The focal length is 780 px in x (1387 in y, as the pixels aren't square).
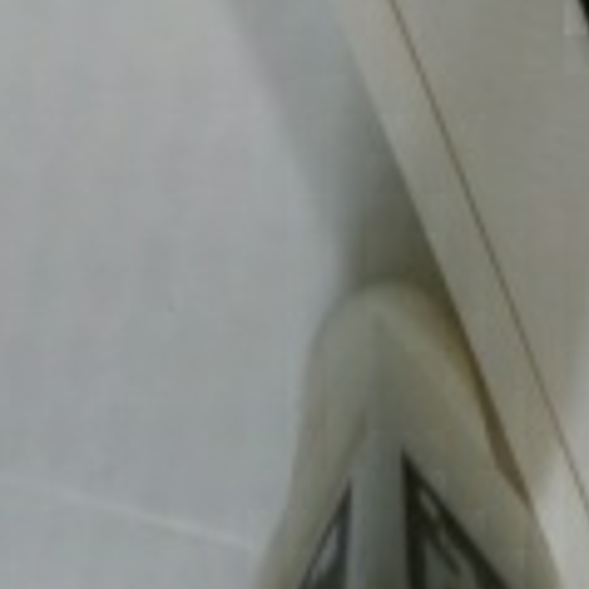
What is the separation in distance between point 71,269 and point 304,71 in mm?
46

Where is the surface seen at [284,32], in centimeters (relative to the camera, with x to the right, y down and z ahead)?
(-0.2, -2.5, 13.4)

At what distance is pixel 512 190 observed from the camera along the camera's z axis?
0.108 metres

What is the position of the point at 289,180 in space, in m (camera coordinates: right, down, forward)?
(-0.001, -0.011, 0.137)

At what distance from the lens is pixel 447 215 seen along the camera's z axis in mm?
109

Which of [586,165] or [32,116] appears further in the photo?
[32,116]

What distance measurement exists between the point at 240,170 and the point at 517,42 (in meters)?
0.052

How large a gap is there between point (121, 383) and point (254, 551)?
30mm

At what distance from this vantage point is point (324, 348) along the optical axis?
13.6 centimetres

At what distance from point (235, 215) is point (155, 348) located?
0.020m

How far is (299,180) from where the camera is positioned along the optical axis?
137mm

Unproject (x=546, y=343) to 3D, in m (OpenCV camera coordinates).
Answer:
(0.037, 0.004, 0.111)

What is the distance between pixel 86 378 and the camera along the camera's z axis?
145 mm

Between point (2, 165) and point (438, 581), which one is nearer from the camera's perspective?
point (438, 581)

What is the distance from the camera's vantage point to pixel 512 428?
0.372 ft

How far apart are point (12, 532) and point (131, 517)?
0.022 metres

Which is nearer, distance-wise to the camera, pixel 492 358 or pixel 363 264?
pixel 492 358

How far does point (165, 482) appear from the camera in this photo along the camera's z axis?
0.147 m

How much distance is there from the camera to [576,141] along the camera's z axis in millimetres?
106

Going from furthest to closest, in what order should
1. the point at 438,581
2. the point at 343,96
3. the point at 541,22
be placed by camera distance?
the point at 343,96 → the point at 541,22 → the point at 438,581

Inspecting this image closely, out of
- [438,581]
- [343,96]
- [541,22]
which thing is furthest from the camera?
[343,96]

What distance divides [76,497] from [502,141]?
87mm

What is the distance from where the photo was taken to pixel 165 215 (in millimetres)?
140
